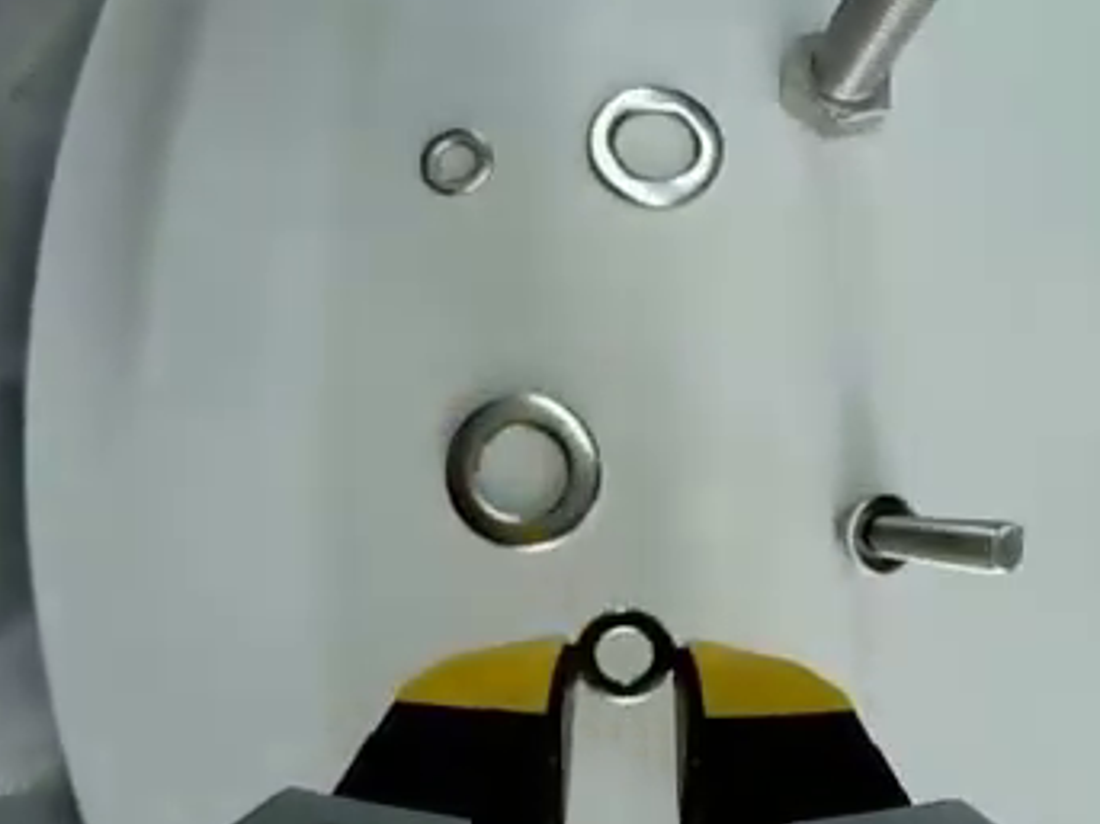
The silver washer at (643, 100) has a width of 33mm.
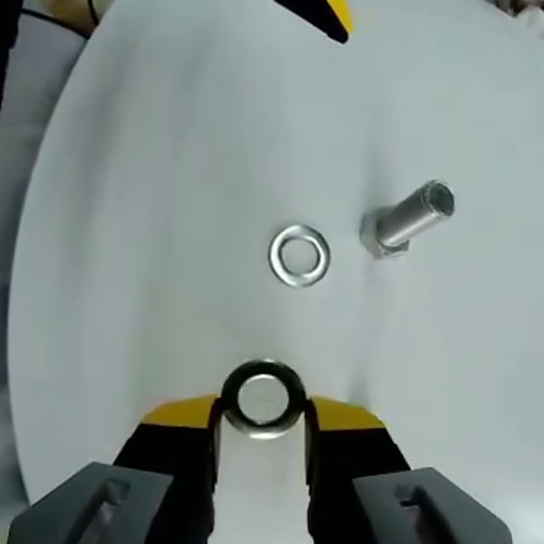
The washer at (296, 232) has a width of 35mm.
